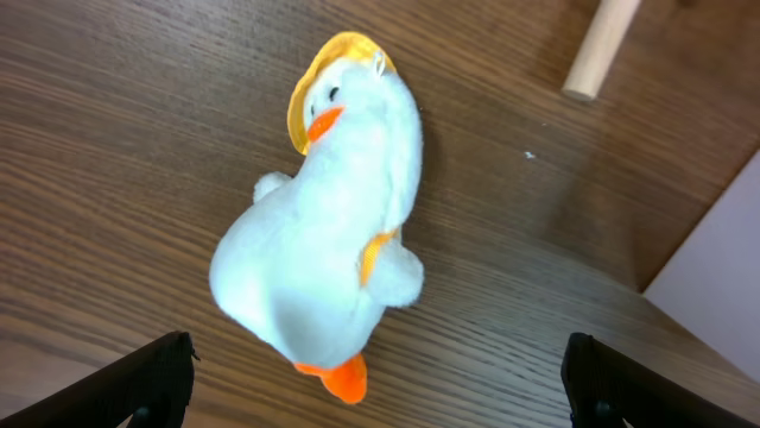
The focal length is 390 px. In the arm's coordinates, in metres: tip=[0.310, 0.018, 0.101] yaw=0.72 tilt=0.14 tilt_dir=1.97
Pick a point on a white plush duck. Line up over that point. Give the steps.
White plush duck: at (312, 263)
Going straight down, the gripper lands at: (373, 274)
Offset right in the image ≈ -0.020 m
Offset up in the image ≈ 0.003 m
Image right, in the arm's axes = (cos(yaw), sin(yaw)) = (cos(0.72), sin(0.72)) = (0.752, 0.659)
Image up, in the arm's axes = (-sin(yaw), cos(yaw)) = (-0.659, 0.752)
Move = offset right × image right + offset up × image up = -0.020 × (0.752, 0.659) + 0.003 × (-0.659, 0.752) = (-0.017, -0.011) m
Goal = tip + move = (0.310, 0.018) + (-0.017, -0.011) = (0.293, 0.007) m
Length of the move = √((-0.017)² + (-0.011)²) = 0.02025 m
Lined up already (within 0.02 m)? 0.02025 ≥ 0.02, so no
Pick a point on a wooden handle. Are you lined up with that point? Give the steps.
Wooden handle: at (600, 43)
Going straight down, the gripper lands at: (373, 274)
Offset right in the image ≈ 0.101 m
Offset up in the image ≈ 0.082 m
Image right, in the arm's axes = (cos(yaw), sin(yaw)) = (cos(0.72), sin(0.72)) = (0.752, 0.659)
Image up, in the arm's axes = (-sin(yaw), cos(yaw)) = (-0.659, 0.752)
Move = offset right × image right + offset up × image up = 0.101 × (0.752, 0.659) + 0.082 × (-0.659, 0.752) = (0.022, 0.128) m
Goal = tip + move = (0.310, 0.018) + (0.022, 0.128) = (0.332, 0.146) m
Length of the move = √(0.022² + 0.128²) = 0.130 m
Lined up (within 0.02 m)? 0.130 ≥ 0.02, so no
